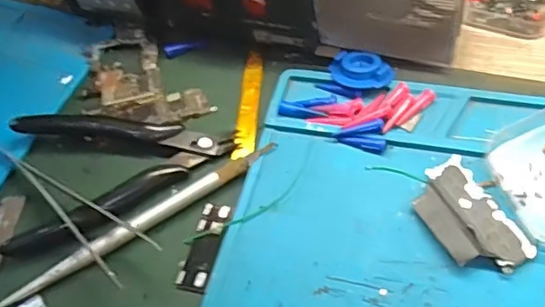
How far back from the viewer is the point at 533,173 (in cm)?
26.1

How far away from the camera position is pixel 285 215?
283 millimetres

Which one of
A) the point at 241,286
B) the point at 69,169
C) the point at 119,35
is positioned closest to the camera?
the point at 241,286

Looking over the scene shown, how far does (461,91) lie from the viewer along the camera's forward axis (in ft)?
0.96

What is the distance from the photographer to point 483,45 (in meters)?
0.32

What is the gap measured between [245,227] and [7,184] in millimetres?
134

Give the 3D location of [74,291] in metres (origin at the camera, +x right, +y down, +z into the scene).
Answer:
(-0.092, 0.065, 0.291)

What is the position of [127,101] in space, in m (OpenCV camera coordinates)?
(-0.081, -0.030, 0.340)

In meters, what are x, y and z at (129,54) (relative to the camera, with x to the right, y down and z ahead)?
(-0.085, -0.062, 0.361)

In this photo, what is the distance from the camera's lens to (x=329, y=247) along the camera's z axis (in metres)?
0.27

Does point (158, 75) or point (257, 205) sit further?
point (158, 75)

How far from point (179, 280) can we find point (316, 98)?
11.9cm

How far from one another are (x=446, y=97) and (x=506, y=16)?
0.07 metres

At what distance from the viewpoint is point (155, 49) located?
0.36 meters

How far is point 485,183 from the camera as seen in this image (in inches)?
10.39

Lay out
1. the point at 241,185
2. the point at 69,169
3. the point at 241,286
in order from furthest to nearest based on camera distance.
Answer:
the point at 69,169 → the point at 241,185 → the point at 241,286

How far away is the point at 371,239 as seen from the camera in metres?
0.27

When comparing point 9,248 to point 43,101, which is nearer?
point 9,248

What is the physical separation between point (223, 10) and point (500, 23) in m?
0.17

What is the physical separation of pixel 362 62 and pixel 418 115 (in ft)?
0.15

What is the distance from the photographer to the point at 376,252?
0.26m

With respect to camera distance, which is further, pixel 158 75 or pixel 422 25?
pixel 158 75

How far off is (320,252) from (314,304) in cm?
2.4
